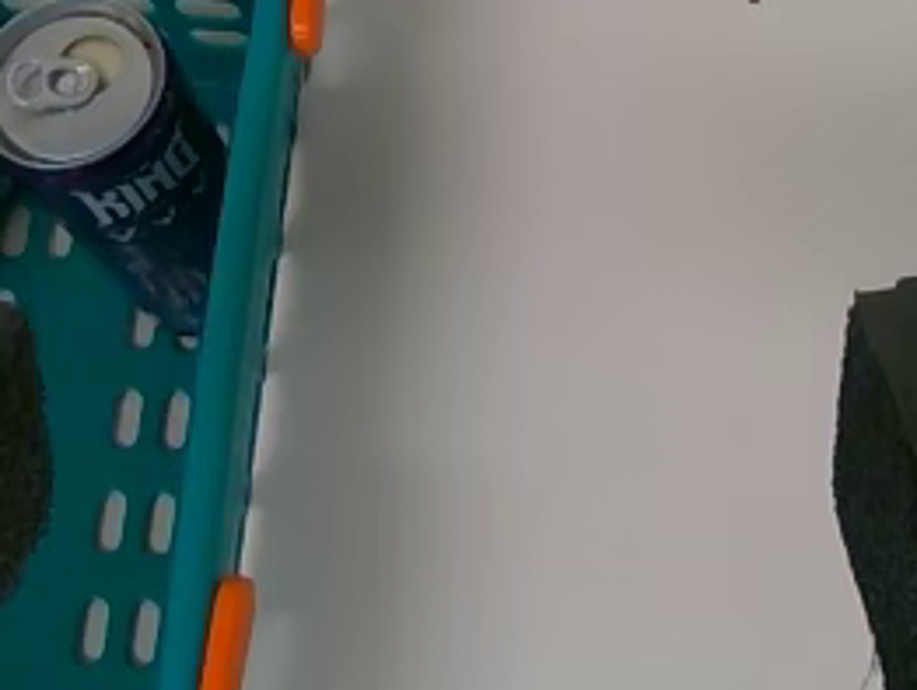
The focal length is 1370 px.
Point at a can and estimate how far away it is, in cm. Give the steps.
Position in the image: (85, 103)
Edges: (62, 215), (186, 91)
Size in pixels = √((186 − 62)² + (215 − 91)²) = 175 px
Physical size ≈ 5.0 cm
Depth = focal length × physical size / size in pixels = 1370 × 5.0 / 175 = 39.1 cm
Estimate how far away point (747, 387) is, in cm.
35.1
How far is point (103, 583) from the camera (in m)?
0.48
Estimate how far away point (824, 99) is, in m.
0.38
